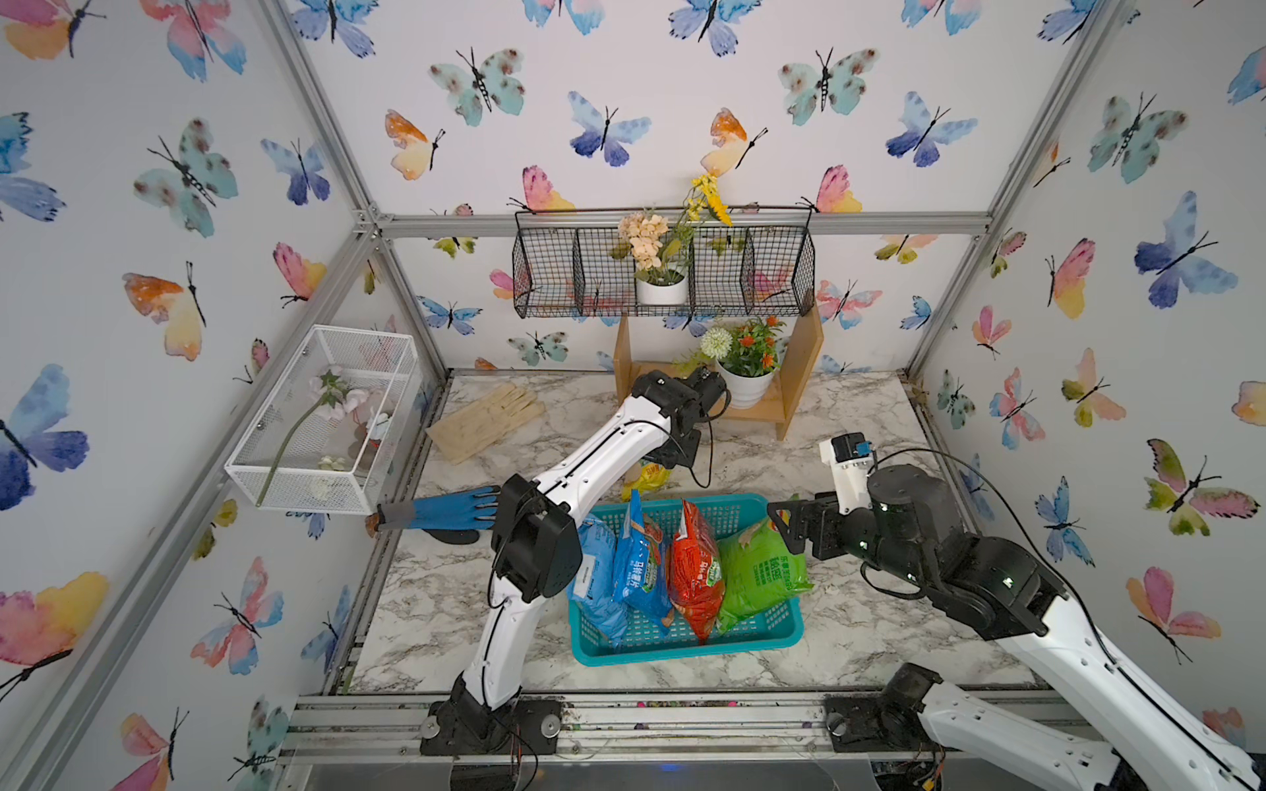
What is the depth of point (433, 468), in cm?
106.4
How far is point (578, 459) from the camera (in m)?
0.564
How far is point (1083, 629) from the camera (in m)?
0.429
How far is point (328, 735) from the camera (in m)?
0.754
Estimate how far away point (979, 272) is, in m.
1.013
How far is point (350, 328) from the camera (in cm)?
75.6
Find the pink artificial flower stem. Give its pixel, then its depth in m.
(335, 397), 0.761 m
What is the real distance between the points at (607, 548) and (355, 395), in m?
0.452
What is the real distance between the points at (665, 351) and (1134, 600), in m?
0.894
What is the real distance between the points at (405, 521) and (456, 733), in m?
0.386
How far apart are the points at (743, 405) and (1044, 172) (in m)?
0.652
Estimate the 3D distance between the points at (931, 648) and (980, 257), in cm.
74.9
